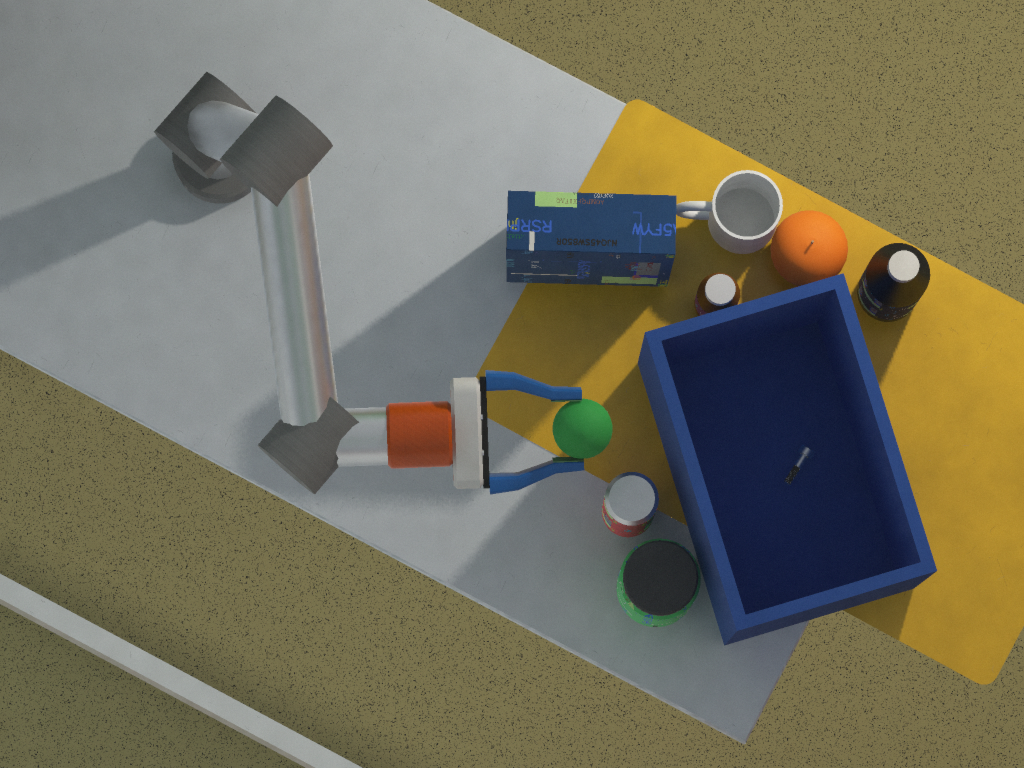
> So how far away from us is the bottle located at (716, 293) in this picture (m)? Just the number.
3.86
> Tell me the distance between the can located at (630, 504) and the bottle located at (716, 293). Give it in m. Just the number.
0.23
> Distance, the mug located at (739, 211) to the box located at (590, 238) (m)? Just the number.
0.26
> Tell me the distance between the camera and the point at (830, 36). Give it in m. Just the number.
4.90
